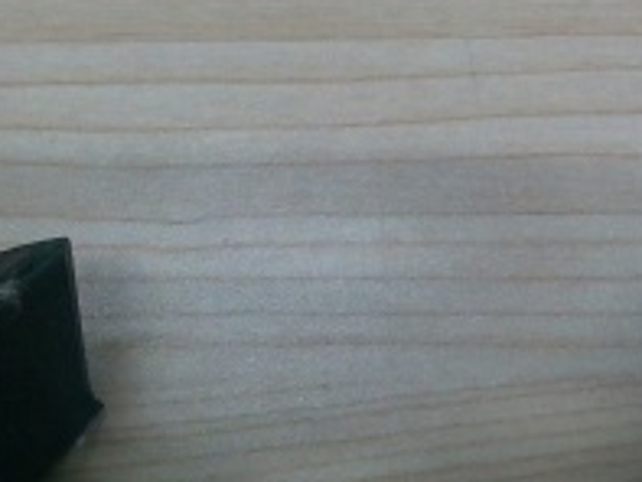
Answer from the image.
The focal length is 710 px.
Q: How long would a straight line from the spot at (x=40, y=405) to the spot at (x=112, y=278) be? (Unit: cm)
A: 3
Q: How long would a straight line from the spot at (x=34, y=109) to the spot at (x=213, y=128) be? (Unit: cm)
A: 3
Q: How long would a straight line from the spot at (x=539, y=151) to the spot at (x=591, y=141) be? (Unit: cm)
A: 1
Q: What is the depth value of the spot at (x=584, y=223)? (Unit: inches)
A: 4
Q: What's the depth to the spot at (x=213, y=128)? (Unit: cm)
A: 12
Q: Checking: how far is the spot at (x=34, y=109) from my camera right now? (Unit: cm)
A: 12
